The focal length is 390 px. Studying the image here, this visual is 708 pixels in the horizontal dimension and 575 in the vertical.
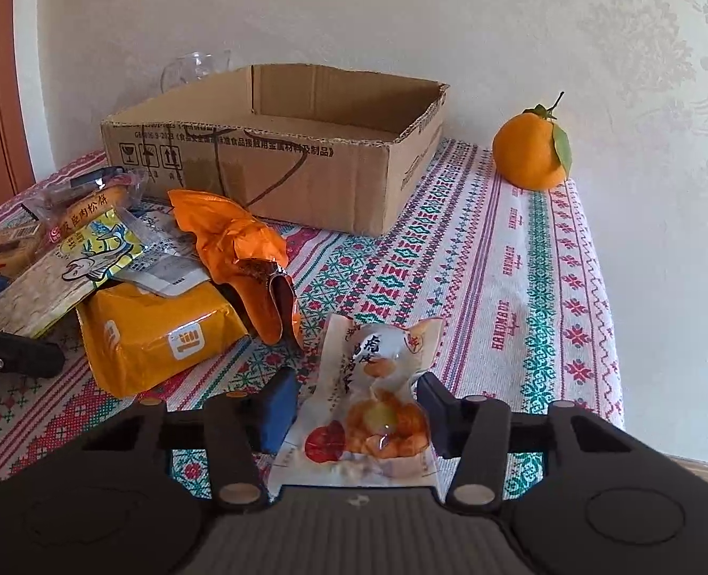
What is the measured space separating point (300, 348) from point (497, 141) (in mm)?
314

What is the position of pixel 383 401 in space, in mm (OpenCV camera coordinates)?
(10, 40, 137)

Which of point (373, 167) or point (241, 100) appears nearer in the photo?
point (373, 167)

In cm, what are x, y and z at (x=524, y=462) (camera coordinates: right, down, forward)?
(7.0, 7.2, 14.3)

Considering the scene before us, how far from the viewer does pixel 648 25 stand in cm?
28.1

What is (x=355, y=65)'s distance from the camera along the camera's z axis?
451mm

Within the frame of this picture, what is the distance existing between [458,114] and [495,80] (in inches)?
2.54

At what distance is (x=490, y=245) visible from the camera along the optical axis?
27.9cm

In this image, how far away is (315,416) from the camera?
142 millimetres

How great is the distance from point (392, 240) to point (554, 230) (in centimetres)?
14.8

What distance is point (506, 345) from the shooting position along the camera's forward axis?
0.20m

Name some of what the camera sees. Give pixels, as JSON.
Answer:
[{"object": "clear window", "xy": [372, 401]}]

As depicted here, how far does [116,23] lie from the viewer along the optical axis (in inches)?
20.15

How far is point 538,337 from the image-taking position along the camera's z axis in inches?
8.00

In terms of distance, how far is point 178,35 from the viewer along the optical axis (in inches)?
19.66

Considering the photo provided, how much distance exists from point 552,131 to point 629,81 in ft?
0.51

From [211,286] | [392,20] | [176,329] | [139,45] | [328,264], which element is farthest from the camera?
[139,45]
